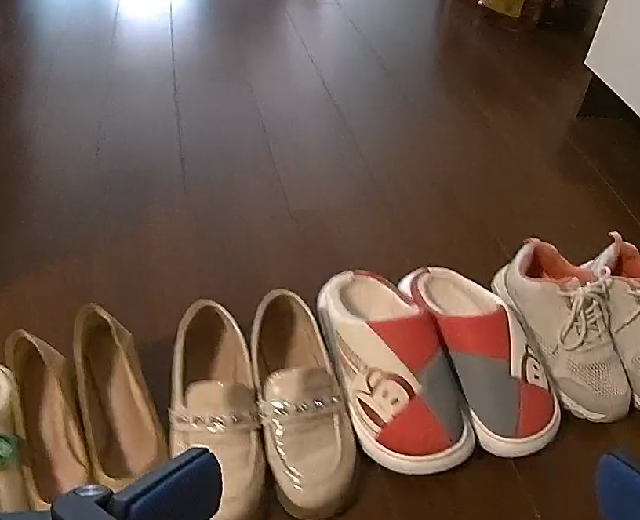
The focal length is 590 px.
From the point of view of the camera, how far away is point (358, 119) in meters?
1.030

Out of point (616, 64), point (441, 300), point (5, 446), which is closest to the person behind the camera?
point (5, 446)

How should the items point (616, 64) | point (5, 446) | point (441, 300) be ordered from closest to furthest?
point (5, 446), point (441, 300), point (616, 64)

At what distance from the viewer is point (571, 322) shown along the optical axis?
62.6cm

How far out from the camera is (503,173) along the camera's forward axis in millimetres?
954

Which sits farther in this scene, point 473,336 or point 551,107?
point 551,107

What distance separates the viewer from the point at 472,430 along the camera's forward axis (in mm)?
575

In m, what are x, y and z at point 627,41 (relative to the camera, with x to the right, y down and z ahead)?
(0.539, -0.414, 0.915)

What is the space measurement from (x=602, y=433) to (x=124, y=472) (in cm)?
53.1

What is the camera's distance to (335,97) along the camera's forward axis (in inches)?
42.62

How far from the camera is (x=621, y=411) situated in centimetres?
60.4

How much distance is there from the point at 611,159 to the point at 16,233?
3.430 ft

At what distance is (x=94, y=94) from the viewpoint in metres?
1.057

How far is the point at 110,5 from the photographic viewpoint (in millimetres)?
1385

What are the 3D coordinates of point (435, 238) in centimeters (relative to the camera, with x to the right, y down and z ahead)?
(16.3, -3.1, 82.6)

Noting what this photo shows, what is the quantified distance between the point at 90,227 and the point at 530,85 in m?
0.943

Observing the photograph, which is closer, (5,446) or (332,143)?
(5,446)

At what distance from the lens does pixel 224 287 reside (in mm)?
740

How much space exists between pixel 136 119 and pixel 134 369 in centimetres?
57.7

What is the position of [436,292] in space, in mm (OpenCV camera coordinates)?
(140, 39, 702)

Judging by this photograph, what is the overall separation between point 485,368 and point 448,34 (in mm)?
1027

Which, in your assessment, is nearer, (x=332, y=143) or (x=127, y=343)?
(x=127, y=343)

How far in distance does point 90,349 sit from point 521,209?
2.163 feet
